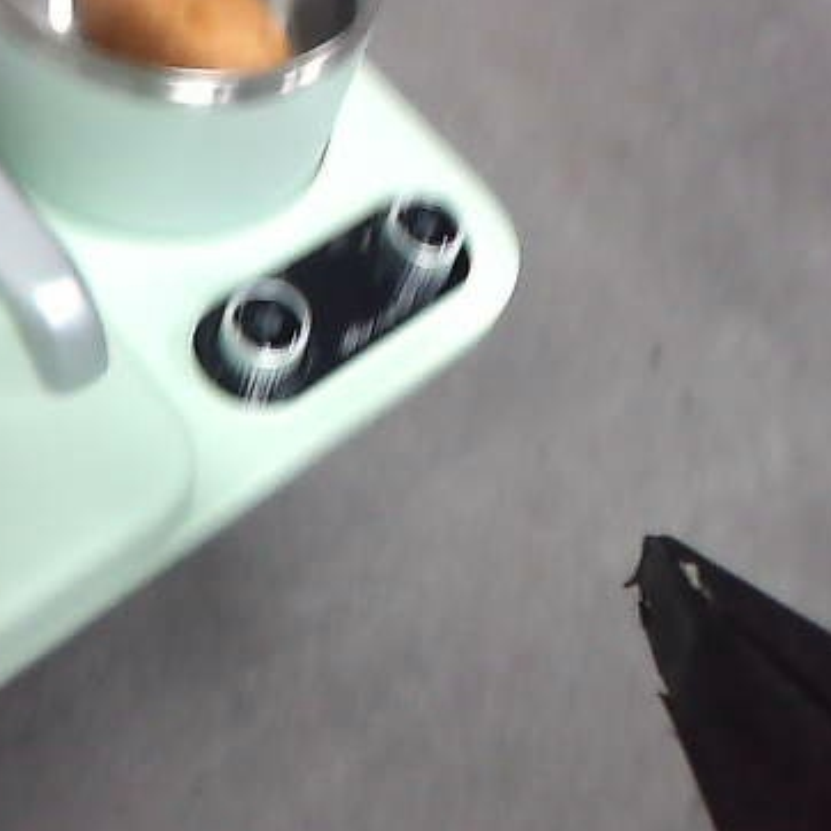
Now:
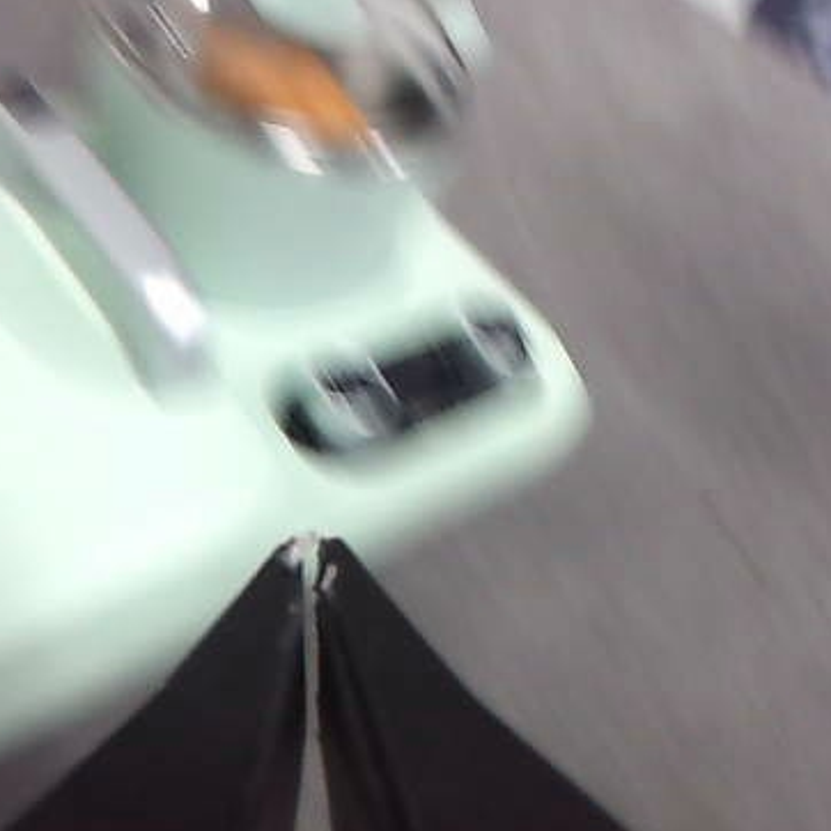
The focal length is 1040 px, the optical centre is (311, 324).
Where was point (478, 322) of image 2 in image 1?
[406, 223]
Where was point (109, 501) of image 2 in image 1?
[19, 518]
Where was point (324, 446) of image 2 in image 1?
[246, 396]
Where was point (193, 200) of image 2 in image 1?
[80, 148]
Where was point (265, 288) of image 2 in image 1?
[173, 221]
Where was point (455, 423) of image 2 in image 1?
[383, 346]
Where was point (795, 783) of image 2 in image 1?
hidden
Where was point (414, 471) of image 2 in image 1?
[340, 408]
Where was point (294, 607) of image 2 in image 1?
on the gripper
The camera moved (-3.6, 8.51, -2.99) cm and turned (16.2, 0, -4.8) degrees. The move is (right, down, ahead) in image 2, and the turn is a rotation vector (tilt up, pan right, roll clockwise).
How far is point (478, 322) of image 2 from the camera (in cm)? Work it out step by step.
Match in image 1: (406, 223)
Lens distortion: small
With the camera's turn undone = (406, 223) rotated by (-16.2, 0, 4.8) degrees = (403, 528)
Disparity in y = 528 - 322 = 206 px
Pixels from centre = 528 - 324 = 204 px
Depth = (focal length * move down - pixels from centre * move ahead) / disparity = (1040 * 8.51 - 204 * (-2.99)) / 206 = (8850.4 - (-609.96)) / 206 = 9460.36 / 206 = 45.9 cm
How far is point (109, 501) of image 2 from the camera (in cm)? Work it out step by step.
Match in image 1: (19, 518)
Lens distortion: small
With the camera's turn undone = (19, 518) rotated by (-16.2, 0, 4.8) degrees = (-39, 819)
Disparity in y = 819 - 501 = 318 px
Pixels from centre = 819 - 324 = 495 px
Depth = (focal length * move down - pixels from centre * move ahead) / disparity = (1040 * 8.51 - 495 * (-2.99)) / 318 = (8850.4 - (-1480.05)) / 318 = 10330.45 / 318 = 32.5 cm
